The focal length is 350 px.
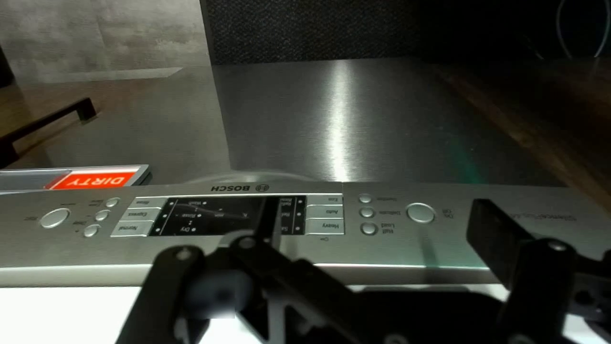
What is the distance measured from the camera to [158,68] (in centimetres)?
110.6

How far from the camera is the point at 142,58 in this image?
3.605 ft

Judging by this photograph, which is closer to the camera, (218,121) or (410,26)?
(218,121)

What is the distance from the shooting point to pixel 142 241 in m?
0.263

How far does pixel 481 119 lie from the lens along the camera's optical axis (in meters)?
0.467

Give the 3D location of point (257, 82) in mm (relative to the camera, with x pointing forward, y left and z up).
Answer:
(727, 105, 188)

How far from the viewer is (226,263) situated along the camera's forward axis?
0.111 metres

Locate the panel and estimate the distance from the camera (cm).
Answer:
(382, 251), 24.3 cm

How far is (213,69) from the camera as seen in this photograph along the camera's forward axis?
35.58 inches

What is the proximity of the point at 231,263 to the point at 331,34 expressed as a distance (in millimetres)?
999

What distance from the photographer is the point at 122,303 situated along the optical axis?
0.229 m

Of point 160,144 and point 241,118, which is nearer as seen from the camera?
point 160,144

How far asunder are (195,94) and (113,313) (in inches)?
20.36

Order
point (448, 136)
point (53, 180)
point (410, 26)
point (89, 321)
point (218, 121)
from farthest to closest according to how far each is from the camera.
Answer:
1. point (410, 26)
2. point (218, 121)
3. point (448, 136)
4. point (53, 180)
5. point (89, 321)

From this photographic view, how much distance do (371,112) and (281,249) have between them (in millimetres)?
323

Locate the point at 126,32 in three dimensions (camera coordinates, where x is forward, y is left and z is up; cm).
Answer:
(107.1, 55.3, 42.9)

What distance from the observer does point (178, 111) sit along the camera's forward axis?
58.0 cm

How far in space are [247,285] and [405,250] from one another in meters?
0.156
